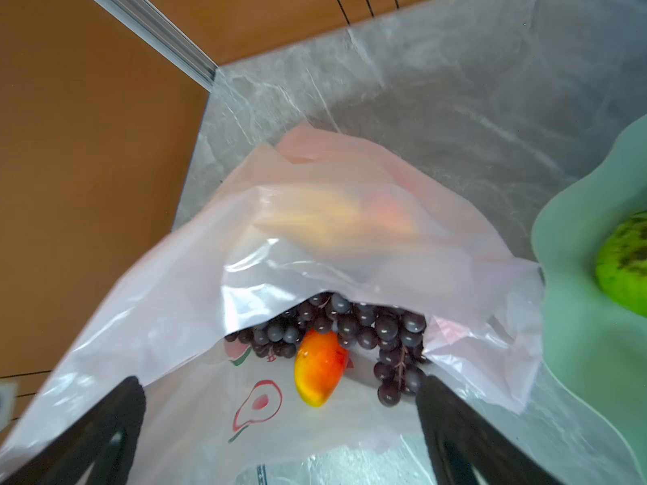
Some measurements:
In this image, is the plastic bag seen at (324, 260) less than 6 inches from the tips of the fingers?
yes
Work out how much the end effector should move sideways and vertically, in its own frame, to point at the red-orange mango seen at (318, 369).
right: 1.4 inches and down: 5.5 inches
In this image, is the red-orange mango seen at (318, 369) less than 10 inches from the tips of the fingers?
yes
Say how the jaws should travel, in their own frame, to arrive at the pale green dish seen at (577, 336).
right: 7.6 inches, down: 1.8 inches and forward: 2.6 inches
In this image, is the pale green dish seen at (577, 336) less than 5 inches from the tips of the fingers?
no
